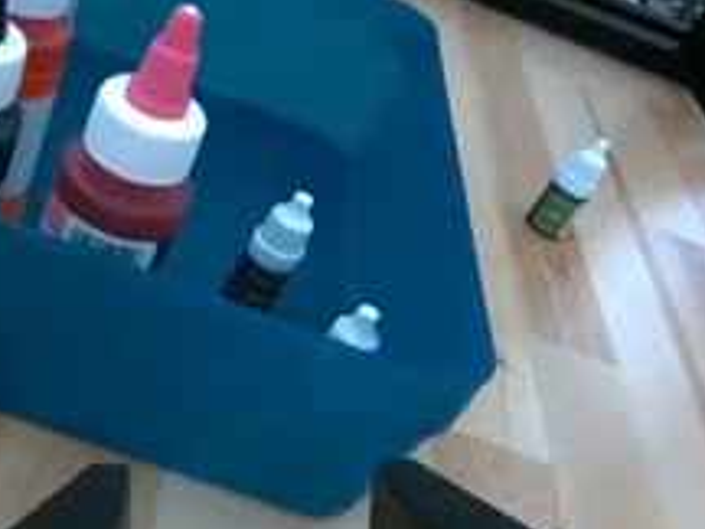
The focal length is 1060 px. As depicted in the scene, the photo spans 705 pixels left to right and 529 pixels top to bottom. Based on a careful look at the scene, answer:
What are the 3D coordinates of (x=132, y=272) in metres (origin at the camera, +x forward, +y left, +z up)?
(0.252, 0.054, -0.002)

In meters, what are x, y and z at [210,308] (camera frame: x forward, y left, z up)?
(0.260, 0.036, -0.011)

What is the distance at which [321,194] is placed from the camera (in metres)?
0.460

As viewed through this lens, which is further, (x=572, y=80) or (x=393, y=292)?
(x=572, y=80)

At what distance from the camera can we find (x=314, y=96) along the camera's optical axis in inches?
19.66

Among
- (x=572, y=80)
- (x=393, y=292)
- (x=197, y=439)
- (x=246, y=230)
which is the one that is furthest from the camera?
(x=572, y=80)

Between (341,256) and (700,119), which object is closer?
(341,256)

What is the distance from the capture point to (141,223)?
25.6cm

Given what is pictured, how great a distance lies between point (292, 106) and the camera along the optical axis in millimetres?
501

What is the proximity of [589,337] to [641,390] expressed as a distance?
31mm

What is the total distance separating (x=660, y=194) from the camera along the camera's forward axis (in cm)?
62.8

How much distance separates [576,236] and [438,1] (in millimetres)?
256

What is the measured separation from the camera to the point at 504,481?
1.201 feet

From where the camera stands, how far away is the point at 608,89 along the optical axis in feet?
2.396

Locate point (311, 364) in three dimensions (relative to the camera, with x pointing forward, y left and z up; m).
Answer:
(0.271, 0.011, -0.025)

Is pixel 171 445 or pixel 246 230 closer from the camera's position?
pixel 171 445

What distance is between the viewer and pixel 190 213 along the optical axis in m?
0.407

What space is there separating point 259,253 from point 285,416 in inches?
3.21

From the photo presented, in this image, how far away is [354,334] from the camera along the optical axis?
1.025 ft

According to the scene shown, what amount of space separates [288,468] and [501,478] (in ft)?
0.320

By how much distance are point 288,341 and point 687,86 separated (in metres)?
0.608

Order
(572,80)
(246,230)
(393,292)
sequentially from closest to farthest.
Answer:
(393,292)
(246,230)
(572,80)

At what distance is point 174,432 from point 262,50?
0.806 ft
